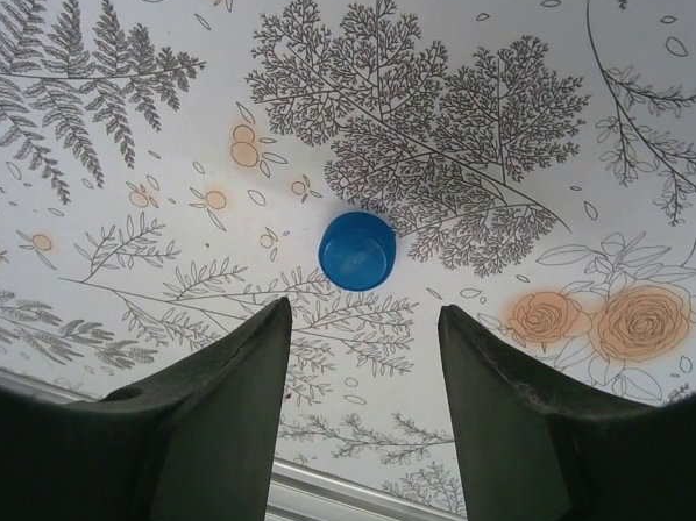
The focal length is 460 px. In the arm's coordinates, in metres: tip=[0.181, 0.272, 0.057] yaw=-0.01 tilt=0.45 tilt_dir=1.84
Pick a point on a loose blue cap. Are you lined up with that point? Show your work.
Loose blue cap: pixel (357, 251)
Spot straight below the gripper: (376, 268)
Error right in the picture ≈ -0.007 m
Error up in the picture ≈ 0.006 m
Picture right, in the arm's axes = (cos(yaw), sin(yaw)) = (cos(-0.01), sin(-0.01)) = (1.000, -0.010)
Picture up, in the arm's axes = (-sin(yaw), cos(yaw)) = (0.010, 1.000)
Move = error right × picture right + error up × picture up = -0.007 × (1.000, -0.010) + 0.006 × (0.010, 1.000) = (-0.007, 0.006) m
Target = tip + move = (0.181, 0.272) + (-0.007, 0.006) = (0.174, 0.278) m
Length of the move = √((-0.007)² + 0.006²) = 0.009 m
Lined up (within 0.02 m)? 0.009 < 0.02, so yes
